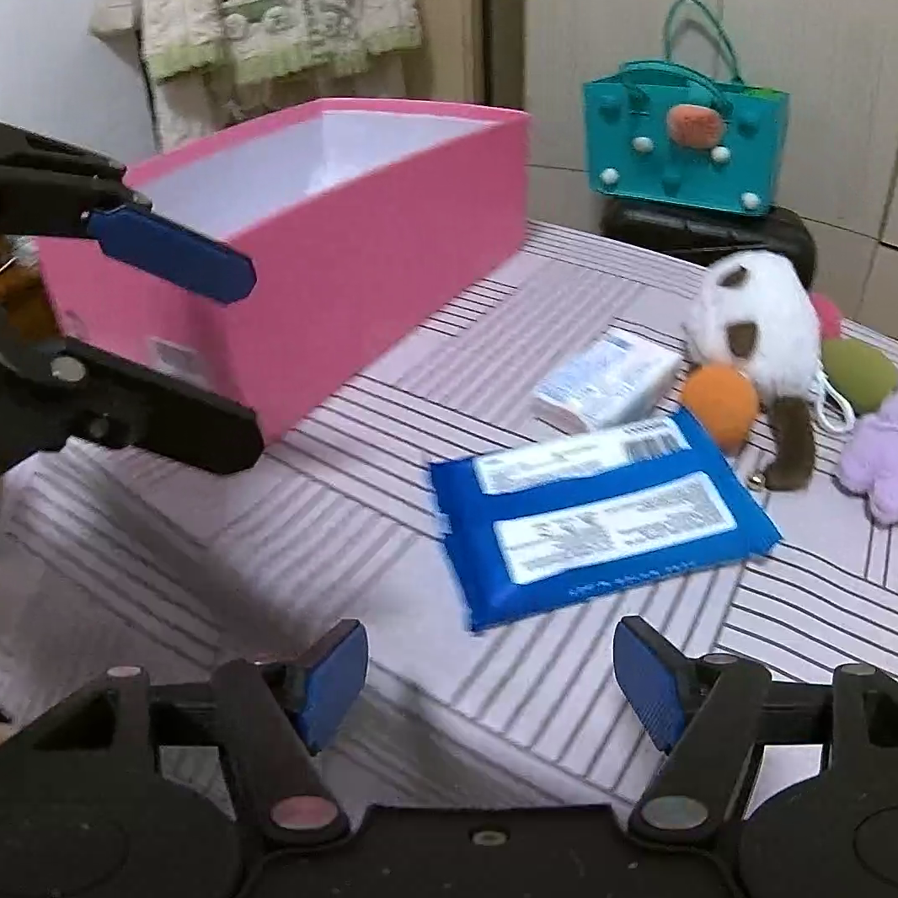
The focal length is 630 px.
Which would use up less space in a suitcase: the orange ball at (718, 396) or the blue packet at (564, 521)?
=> the orange ball
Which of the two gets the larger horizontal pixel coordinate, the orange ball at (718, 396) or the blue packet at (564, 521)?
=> the orange ball
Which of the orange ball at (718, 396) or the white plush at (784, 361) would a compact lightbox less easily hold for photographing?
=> the white plush
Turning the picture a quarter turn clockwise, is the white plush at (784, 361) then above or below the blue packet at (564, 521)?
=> below
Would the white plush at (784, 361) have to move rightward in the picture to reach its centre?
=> no
